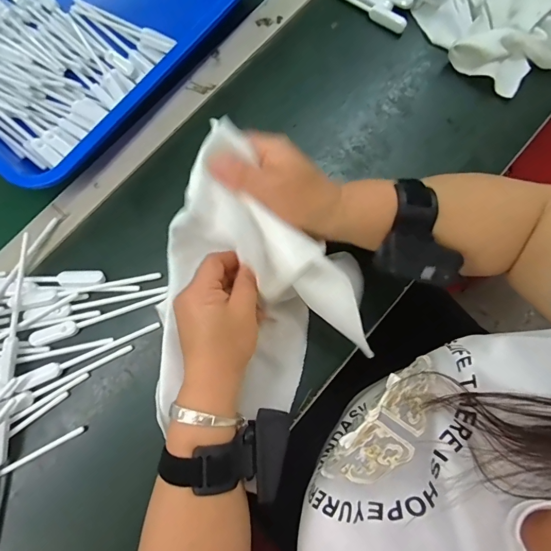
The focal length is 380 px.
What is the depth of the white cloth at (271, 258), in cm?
31.9
